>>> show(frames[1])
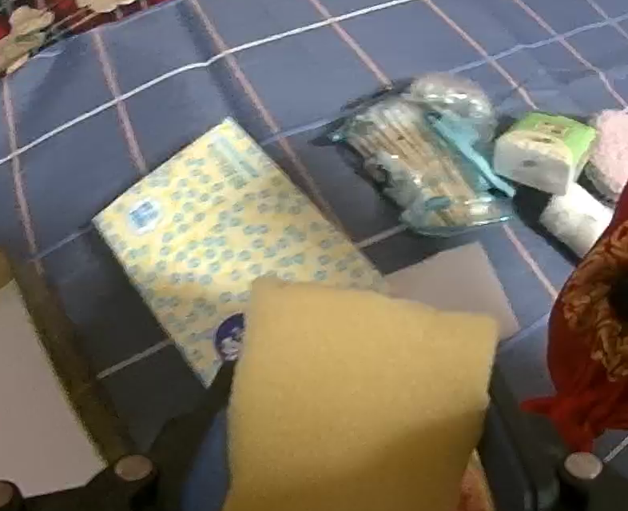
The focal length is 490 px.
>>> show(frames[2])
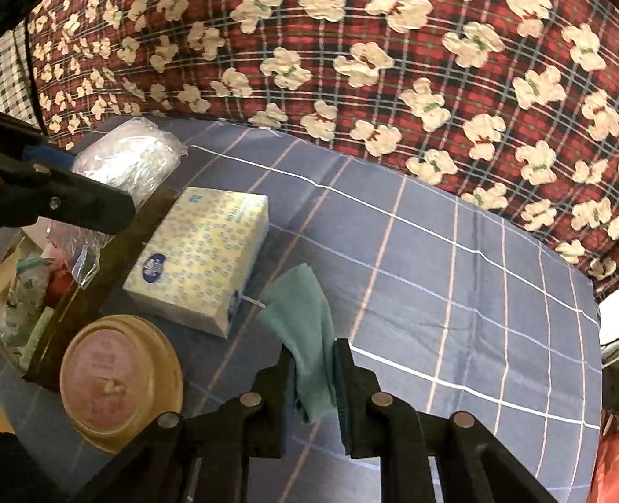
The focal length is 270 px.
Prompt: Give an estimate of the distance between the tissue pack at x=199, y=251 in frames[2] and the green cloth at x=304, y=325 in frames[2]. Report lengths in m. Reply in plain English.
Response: About 0.13 metres apart.

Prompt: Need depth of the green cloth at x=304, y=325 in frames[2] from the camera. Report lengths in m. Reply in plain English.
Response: 0.11 metres, roughly.

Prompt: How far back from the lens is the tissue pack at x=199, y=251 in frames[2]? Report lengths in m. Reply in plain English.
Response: Depth: 0.21 metres.

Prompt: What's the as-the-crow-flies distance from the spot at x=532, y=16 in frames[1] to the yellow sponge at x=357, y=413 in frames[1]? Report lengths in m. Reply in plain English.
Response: It's about 0.42 metres.

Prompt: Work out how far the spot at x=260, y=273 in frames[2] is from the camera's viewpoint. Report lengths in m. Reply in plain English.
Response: It's roughly 0.26 metres from the lens.

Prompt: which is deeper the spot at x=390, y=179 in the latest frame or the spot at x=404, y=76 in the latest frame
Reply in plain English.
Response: The spot at x=390, y=179 in the latest frame is farther.

